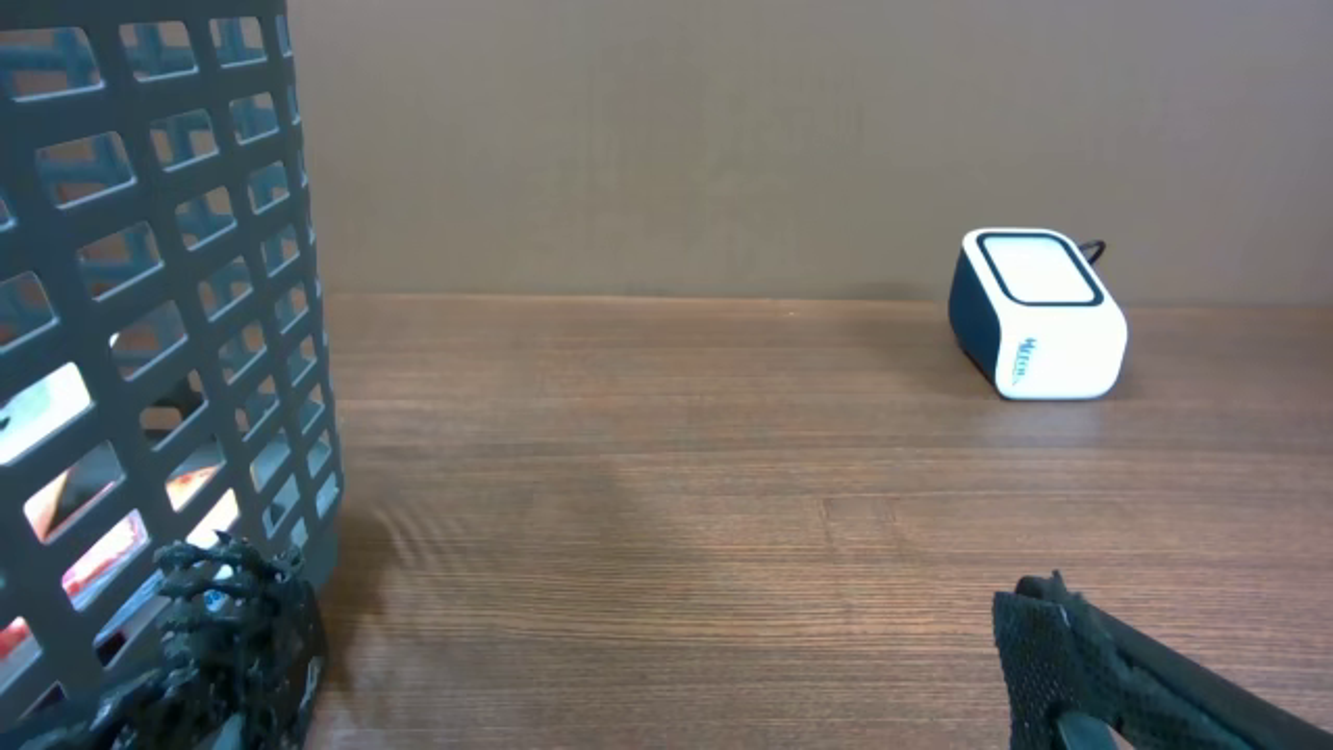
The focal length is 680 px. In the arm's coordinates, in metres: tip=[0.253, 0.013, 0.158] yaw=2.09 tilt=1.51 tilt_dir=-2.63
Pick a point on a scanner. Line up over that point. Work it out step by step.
Scanner: at (1036, 315)
Spot straight below the gripper: below the picture
Offset right in the picture ≈ 0.251 m
Offset up in the picture ≈ 0.349 m
Picture right, in the arm's axes = (cos(yaw), sin(yaw)) = (cos(2.09), sin(2.09)) = (-0.496, 0.868)
Picture up, in the arm's axes = (-sin(yaw), cos(yaw)) = (-0.868, -0.496)
Move = offset right · picture right + offset up · picture up = 0.251 · (-0.496, 0.868) + 0.349 · (-0.868, -0.496) = (-0.427, 0.045) m
New position = tip + move = (0.253, 0.013) + (-0.427, 0.045) = (-0.174, 0.058) m
Distance to move = √((-0.427)² + 0.045²) = 0.429 m
Lined up before moving (within 0.02 m)? 0.429 ≥ 0.02, so no
